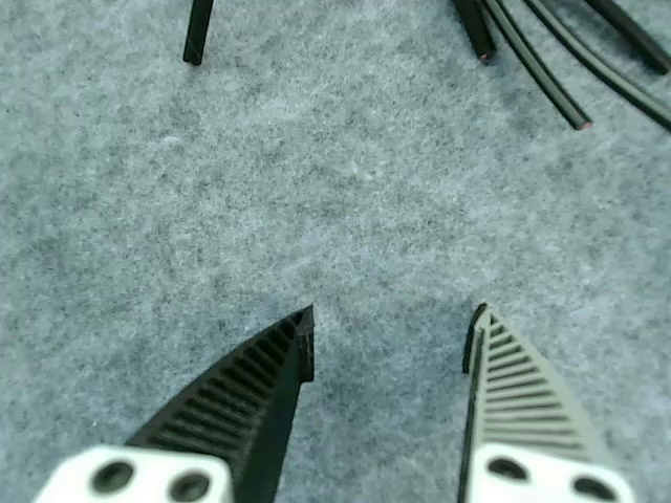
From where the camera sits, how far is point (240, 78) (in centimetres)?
13.9

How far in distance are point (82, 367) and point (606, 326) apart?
5.76 inches

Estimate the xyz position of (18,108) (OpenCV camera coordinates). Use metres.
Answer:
(-0.101, -0.045, 0.150)

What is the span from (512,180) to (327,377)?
0.072 m

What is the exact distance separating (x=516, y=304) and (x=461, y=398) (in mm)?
28

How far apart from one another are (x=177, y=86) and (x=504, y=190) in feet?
0.325

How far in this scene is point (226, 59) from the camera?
140mm

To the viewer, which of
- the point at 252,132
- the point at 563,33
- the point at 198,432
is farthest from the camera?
the point at 252,132

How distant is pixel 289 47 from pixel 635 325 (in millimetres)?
118

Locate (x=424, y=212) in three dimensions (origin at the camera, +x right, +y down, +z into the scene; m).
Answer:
(0.024, -0.011, 0.128)

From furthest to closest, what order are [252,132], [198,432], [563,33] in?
[252,132] > [563,33] > [198,432]

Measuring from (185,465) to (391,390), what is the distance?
69 millimetres

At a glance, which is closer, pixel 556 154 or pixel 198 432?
pixel 198 432

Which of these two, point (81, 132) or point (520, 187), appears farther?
point (81, 132)

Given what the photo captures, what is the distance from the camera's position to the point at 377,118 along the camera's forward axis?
132mm

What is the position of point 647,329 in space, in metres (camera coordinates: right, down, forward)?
(0.077, 0.019, 0.118)

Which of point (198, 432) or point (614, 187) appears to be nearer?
point (198, 432)

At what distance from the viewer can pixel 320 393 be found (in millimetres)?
130

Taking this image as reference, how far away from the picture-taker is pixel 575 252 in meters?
0.122

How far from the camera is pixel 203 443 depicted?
0.079 m

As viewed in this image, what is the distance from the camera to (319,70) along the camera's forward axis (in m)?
0.135

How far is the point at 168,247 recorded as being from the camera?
14.0cm

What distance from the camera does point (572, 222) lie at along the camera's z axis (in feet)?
0.401
